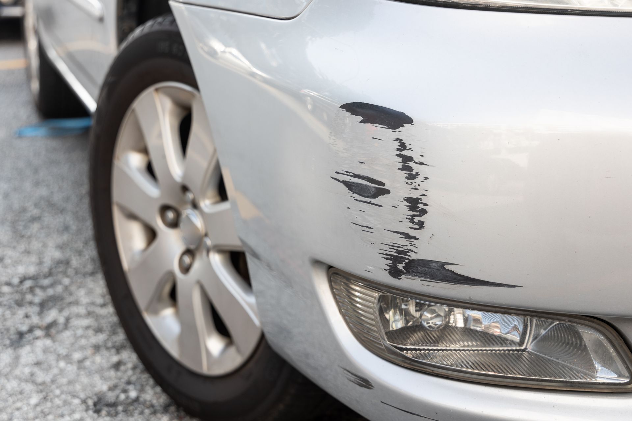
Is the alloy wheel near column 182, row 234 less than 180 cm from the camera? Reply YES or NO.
YES

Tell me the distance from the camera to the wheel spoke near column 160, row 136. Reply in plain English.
Looks like 134 cm.

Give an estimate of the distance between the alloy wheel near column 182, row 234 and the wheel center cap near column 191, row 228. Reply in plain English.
I get 3 cm.

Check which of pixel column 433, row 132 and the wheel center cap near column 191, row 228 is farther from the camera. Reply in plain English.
the wheel center cap near column 191, row 228

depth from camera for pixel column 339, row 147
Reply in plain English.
Around 99 cm.

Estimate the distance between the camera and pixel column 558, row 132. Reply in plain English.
About 93 cm from the camera.

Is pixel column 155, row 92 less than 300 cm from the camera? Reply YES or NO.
YES

